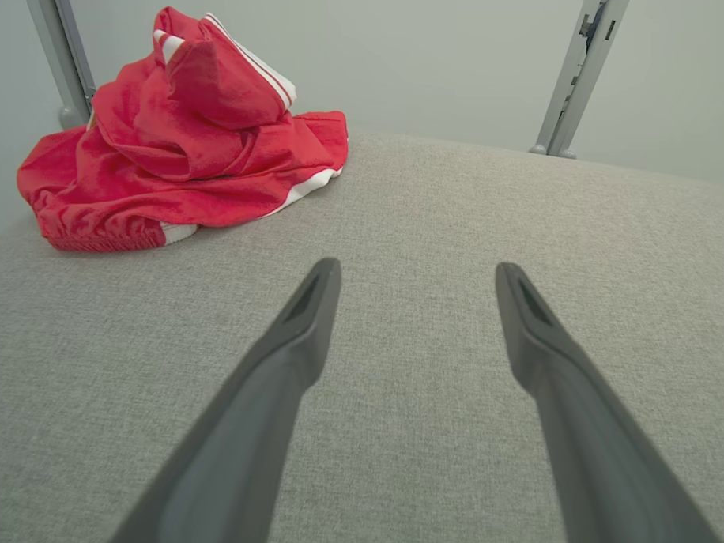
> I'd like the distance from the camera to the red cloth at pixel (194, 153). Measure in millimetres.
Looks like 261 mm.
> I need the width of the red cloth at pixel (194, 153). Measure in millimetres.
That'd be about 181 mm.
